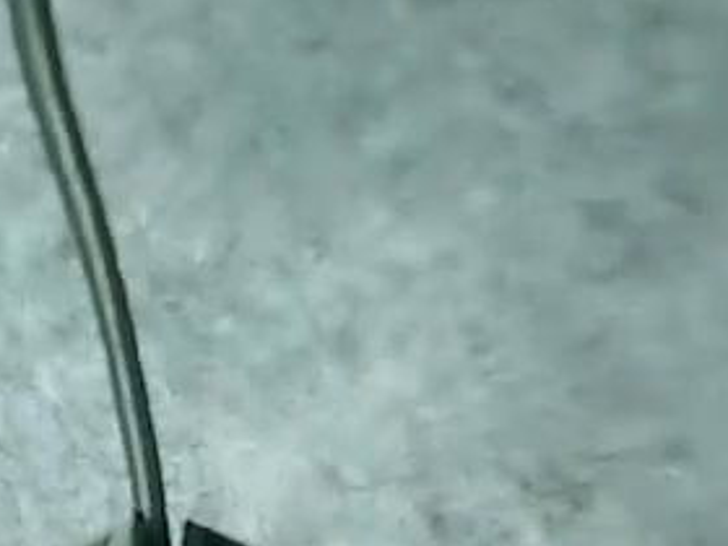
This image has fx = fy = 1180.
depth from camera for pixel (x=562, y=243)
approximately 15.9 cm
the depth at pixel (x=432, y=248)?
approximately 15.7 cm
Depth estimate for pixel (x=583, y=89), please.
approximately 15.1 cm
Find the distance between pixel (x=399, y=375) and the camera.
approximately 16.3 cm
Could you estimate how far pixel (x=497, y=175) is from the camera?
approximately 15.4 cm
